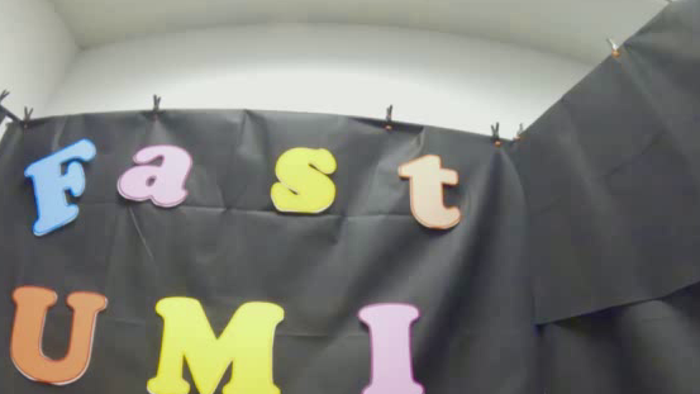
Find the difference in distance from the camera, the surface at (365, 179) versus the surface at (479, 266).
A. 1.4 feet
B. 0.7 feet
B
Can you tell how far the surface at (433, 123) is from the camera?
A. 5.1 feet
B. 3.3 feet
A
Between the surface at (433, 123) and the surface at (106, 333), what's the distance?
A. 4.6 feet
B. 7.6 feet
A
